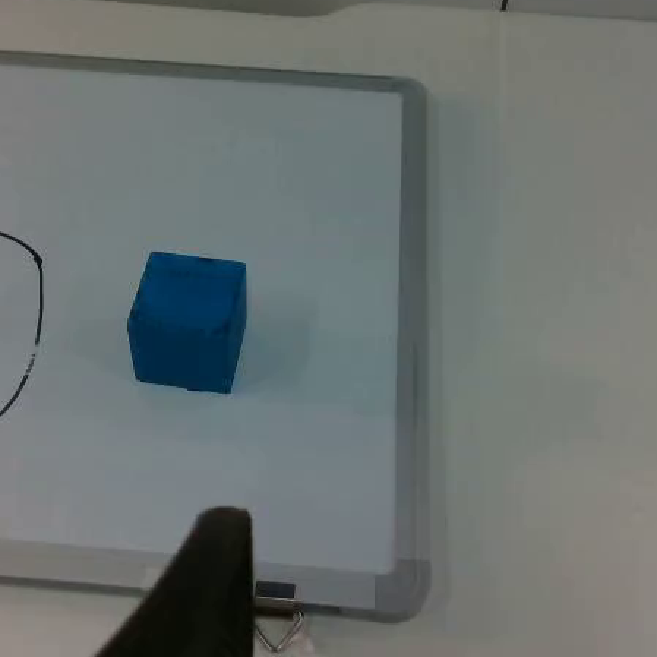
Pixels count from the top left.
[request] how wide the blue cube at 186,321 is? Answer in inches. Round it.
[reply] 2 inches
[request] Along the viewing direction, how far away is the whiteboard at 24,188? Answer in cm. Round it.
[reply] 55 centimeters
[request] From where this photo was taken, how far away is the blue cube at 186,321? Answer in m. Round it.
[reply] 0.42 meters
